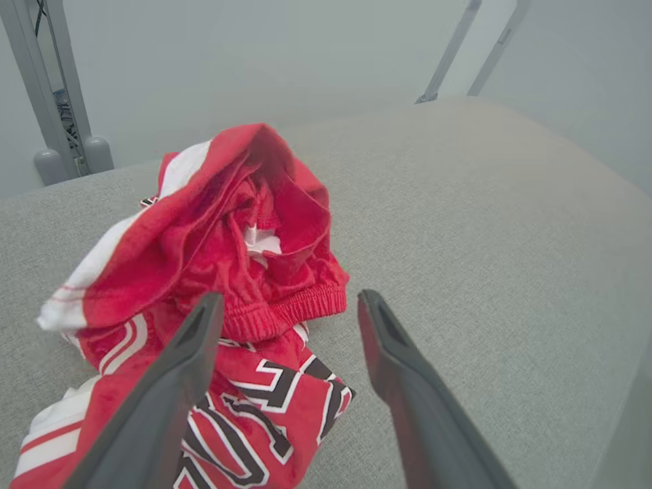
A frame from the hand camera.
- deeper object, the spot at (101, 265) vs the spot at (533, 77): the spot at (533, 77)
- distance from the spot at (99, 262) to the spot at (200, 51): 499 mm
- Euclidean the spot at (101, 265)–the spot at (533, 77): 957 mm
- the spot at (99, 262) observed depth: 117 mm
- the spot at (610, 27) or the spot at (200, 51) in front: the spot at (200, 51)
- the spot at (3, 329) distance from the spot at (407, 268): 284 mm
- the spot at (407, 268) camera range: 288 mm
